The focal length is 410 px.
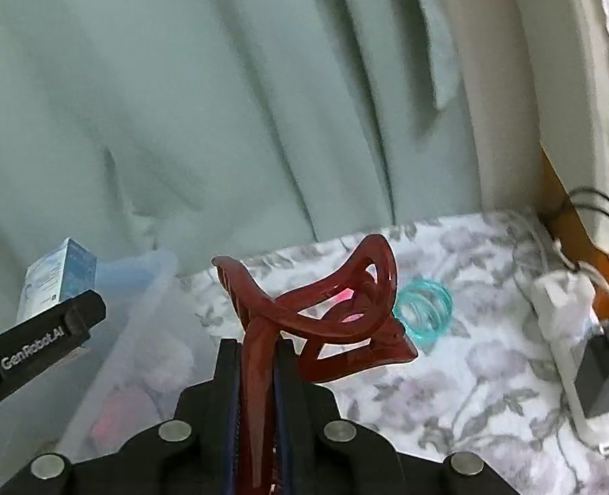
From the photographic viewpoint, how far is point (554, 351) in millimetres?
332

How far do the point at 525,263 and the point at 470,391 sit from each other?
0.180m

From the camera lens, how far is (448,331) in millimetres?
412

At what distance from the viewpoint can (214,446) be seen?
0.076 metres

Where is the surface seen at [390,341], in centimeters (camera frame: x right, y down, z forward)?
(3.0, 3.2, 13.8)

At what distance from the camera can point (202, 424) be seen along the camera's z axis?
3.22 inches

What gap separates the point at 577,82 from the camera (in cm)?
26.4

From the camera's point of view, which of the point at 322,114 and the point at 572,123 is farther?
the point at 322,114

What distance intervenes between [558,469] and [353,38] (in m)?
0.456

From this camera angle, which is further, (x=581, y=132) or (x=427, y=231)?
(x=427, y=231)

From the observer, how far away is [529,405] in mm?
311

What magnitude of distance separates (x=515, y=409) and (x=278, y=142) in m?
0.425

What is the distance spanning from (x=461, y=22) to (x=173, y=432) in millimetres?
467

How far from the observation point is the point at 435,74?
13.93 inches

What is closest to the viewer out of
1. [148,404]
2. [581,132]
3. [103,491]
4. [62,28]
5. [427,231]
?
[103,491]

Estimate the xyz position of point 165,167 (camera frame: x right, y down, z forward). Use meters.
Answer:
(-0.185, -0.108, 0.524)

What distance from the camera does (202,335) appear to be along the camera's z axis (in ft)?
1.503

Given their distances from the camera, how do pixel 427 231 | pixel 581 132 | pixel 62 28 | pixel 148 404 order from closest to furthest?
pixel 581 132
pixel 148 404
pixel 62 28
pixel 427 231

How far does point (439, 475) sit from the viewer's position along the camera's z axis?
7.2 cm

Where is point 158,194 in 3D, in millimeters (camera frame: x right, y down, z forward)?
(-217, -80, 586)

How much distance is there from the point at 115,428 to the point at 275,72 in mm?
383

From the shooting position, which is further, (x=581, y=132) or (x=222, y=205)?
(x=222, y=205)

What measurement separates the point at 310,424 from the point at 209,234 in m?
0.552
